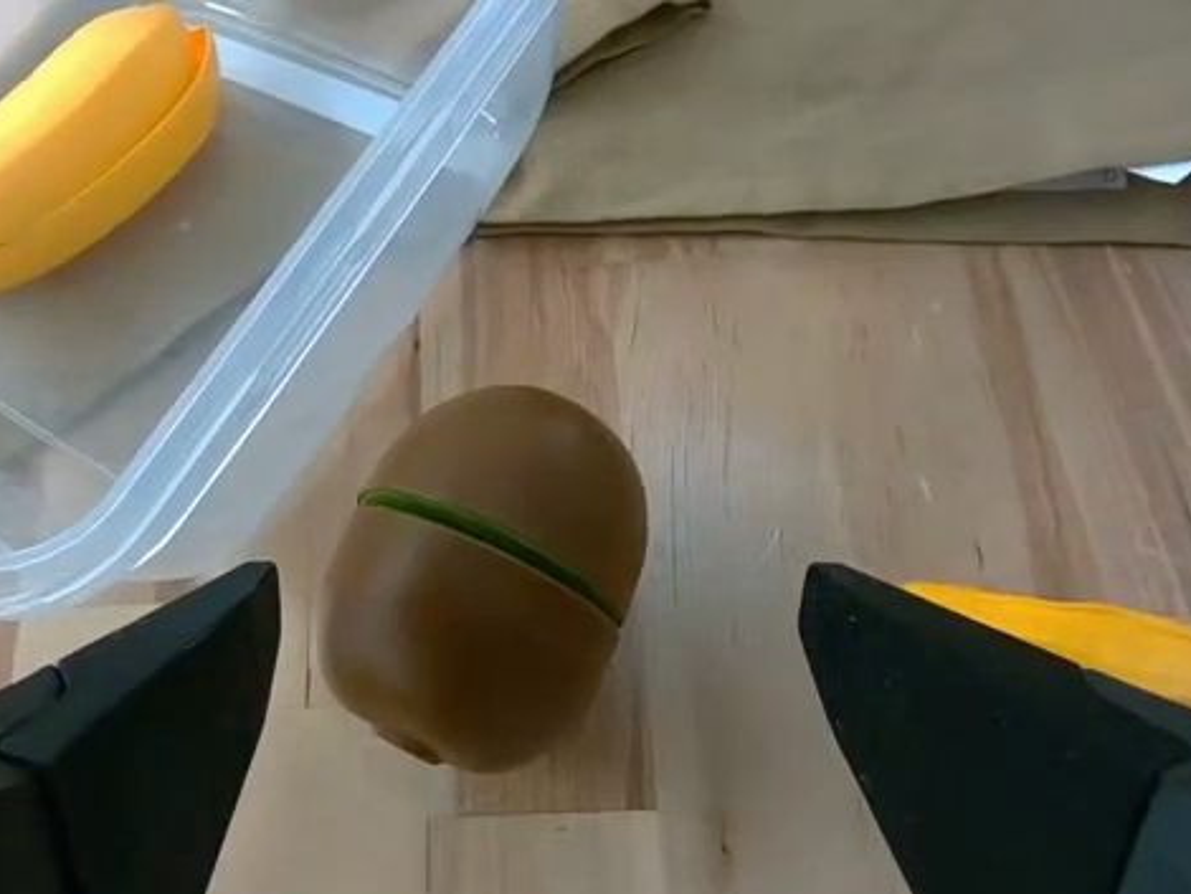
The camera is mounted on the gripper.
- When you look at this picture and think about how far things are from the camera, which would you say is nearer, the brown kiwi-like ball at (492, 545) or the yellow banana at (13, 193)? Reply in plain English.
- Comparing how far the brown kiwi-like ball at (492, 545) and the yellow banana at (13, 193) are from the camera, the nearer is the brown kiwi-like ball.
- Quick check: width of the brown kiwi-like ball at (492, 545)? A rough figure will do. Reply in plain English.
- The brown kiwi-like ball at (492, 545) measures 5 cm across.
